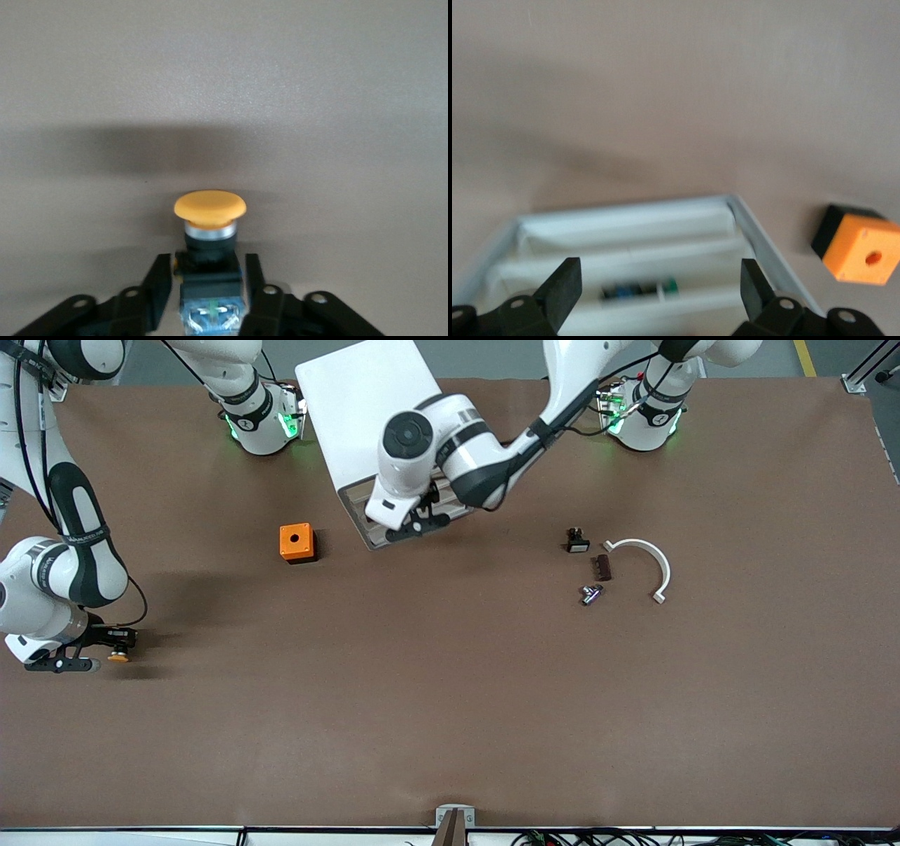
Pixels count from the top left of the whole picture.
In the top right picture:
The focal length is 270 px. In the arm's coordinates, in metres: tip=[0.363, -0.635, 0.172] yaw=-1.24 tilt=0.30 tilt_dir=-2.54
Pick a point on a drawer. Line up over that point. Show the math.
Drawer: at (753, 231)
Going straight down, the gripper lands at: (656, 168)
Error right in the picture ≈ 0.096 m
Error up in the picture ≈ -0.044 m
Picture right, in the arm's axes = (cos(yaw), sin(yaw)) = (cos(-1.24), sin(-1.24)) = (0.325, -0.946)
Picture up, in the arm's axes = (-sin(yaw), cos(yaw)) = (0.946, 0.325)
Move = error right × picture right + error up × picture up = 0.096 × (0.325, -0.946) + (-0.044) × (0.946, 0.325) = (-0.010, -0.105) m
New position = tip + move = (0.363, -0.635) + (-0.010, -0.105) = (0.353, -0.740) m
Distance to move = √((-0.010)² + (-0.105)²) = 0.105 m
Lined up before moving (within 0.02 m)? 0.105 ≥ 0.02, so no
